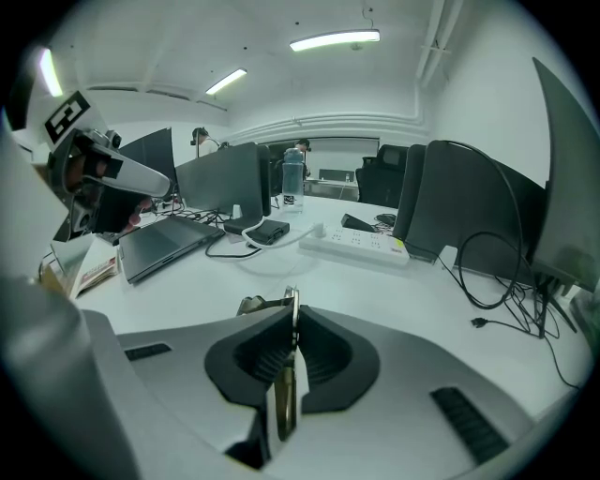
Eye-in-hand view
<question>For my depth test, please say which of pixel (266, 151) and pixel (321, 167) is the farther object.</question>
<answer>pixel (321, 167)</answer>
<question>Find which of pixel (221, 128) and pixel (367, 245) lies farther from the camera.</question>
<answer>That would be pixel (221, 128).</answer>
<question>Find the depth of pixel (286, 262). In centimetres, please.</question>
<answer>Pixel (286, 262) sits about 27.8 cm away.</answer>
